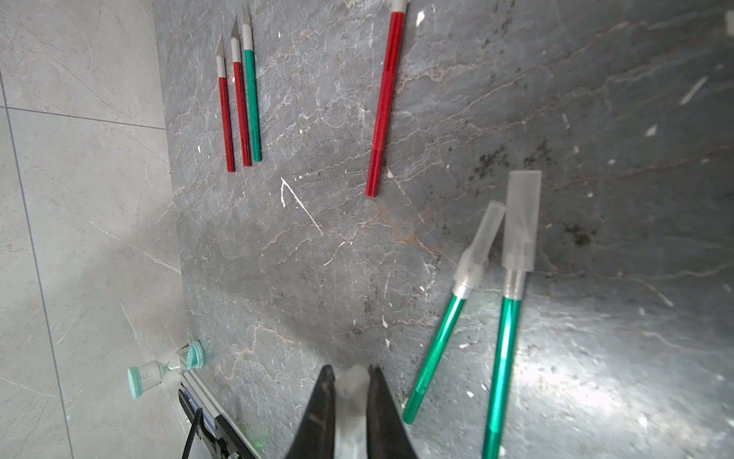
* **distance from the spot at pixel (444, 132) to the red knife at (384, 102):** 0.040 m
* **distance camera to the red knife at (384, 102):** 0.153 m
* **the hourglass at (164, 369) depth from viewpoint:** 0.400 m
* **the spot at pixel (275, 439) z distance from camera:** 0.302 m
* **straight-line distance the spot at pixel (201, 308) to the hourglass at (164, 369):** 0.104 m
* **the spot at pixel (80, 72) observed depth:** 0.399 m
